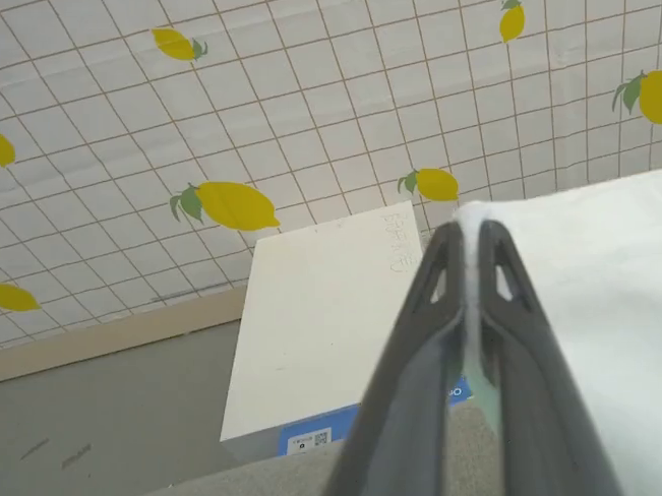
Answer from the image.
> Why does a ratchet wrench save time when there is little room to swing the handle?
It turns the fastener in one direction and clicks back freely, so it need not be lifted off and refitted between strokes.
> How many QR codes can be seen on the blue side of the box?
One
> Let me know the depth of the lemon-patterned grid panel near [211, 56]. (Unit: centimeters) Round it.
56 cm
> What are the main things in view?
Gripper, white box, white cloth, lemon-patterned covering
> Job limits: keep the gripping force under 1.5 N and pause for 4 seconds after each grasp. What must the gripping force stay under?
The gripping force must stay under 1.5 N.
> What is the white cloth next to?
The white cloth is next to the white box, on its right.
